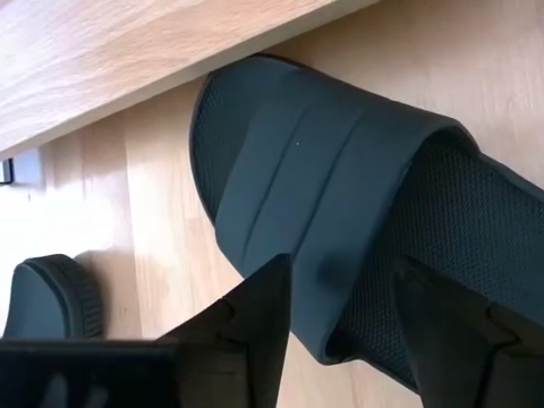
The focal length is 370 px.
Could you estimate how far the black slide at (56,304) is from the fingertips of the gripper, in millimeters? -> 223 mm
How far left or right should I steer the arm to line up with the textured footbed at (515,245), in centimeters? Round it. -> 6 cm to the right
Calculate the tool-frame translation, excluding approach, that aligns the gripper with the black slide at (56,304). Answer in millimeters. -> 174 mm to the left and 88 mm down
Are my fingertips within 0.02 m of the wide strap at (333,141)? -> No
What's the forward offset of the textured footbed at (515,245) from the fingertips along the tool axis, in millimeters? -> 18 mm
